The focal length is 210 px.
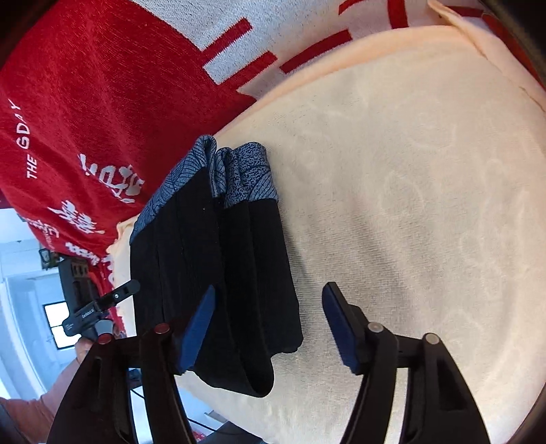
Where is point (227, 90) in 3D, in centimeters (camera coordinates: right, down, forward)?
(-3.6, -12.1, 14.6)

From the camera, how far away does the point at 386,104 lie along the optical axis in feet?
0.334

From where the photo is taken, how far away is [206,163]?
0.138 metres

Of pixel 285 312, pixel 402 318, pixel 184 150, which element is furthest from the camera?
pixel 184 150

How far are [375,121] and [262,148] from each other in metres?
0.088

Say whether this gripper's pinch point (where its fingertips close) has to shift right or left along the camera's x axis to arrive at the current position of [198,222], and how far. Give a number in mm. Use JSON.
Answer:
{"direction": "left", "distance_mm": 48}

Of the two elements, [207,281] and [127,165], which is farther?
[127,165]

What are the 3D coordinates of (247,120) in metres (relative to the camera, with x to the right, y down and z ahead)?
(-0.021, -0.106, 0.179)

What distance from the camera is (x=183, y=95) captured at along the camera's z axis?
140 millimetres

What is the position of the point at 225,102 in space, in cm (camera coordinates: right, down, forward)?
(-4.0, -11.8, 16.2)

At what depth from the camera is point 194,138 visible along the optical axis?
0.675ft

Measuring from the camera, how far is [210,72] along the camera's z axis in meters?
0.122

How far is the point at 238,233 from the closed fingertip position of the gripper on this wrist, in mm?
41

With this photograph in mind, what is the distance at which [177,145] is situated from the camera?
21.1 cm

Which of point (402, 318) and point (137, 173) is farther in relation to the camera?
point (137, 173)

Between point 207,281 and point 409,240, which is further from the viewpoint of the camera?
point 207,281

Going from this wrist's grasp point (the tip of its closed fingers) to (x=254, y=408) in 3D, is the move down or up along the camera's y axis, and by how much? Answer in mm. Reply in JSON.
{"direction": "down", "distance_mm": 165}

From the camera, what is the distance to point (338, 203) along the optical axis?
0.130 m

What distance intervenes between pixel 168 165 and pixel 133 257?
0.133m

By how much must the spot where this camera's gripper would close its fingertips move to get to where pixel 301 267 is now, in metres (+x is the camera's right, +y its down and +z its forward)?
(0.023, -0.011, 0.019)

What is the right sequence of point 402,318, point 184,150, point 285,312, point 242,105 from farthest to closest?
point 184,150, point 242,105, point 285,312, point 402,318

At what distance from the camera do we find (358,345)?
0.066m

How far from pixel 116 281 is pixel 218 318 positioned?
80.1 centimetres

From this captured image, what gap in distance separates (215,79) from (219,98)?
25 millimetres

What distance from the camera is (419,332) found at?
91 mm

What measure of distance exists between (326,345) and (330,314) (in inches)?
2.22

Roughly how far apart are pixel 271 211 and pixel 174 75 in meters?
0.135
